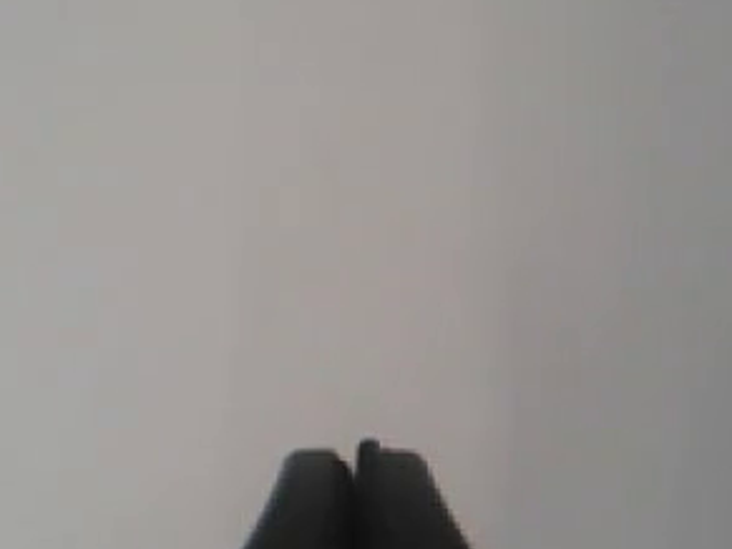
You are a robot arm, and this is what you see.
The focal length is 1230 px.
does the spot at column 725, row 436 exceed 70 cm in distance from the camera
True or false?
false

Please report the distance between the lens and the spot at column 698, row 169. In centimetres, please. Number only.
31.6

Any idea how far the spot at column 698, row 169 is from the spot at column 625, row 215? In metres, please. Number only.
0.023

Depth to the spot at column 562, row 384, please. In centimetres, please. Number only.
30.3

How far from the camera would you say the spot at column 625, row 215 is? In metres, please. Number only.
0.311

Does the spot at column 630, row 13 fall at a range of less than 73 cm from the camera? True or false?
true

